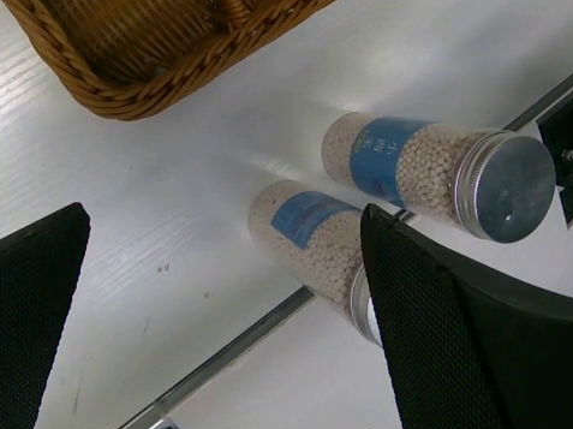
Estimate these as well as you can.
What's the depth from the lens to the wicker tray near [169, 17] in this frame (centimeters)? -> 30.4
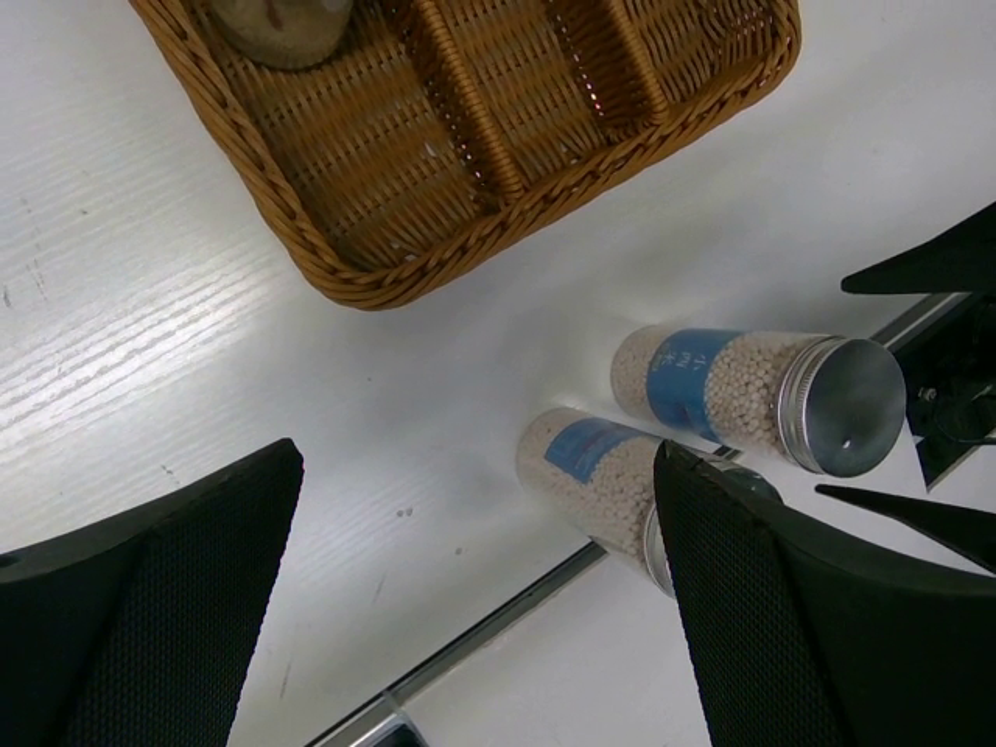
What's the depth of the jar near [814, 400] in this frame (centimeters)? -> 23.8
